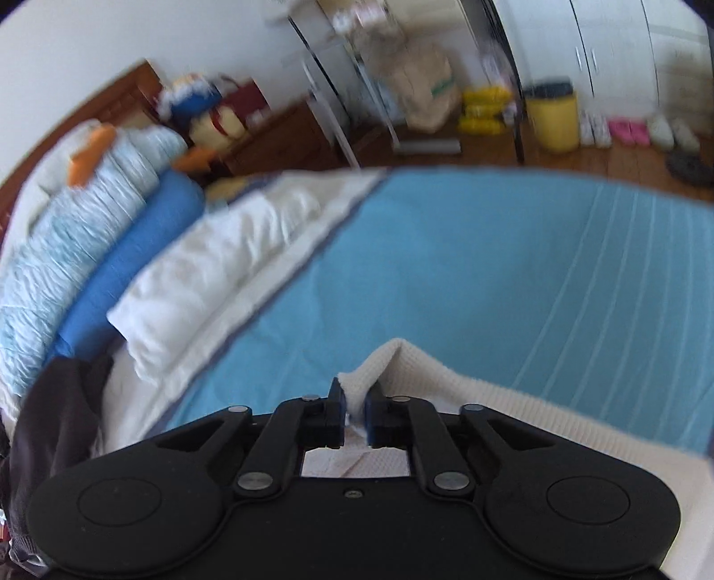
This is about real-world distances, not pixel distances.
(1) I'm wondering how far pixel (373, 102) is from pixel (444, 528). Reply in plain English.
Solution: The distance of pixel (444, 528) from pixel (373, 102) is about 162.6 centimetres.
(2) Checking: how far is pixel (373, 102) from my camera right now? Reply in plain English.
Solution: From the lens, pixel (373, 102) is about 132.5 centimetres away.
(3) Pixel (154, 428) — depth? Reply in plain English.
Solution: The camera is separated from pixel (154, 428) by 39.3 centimetres.
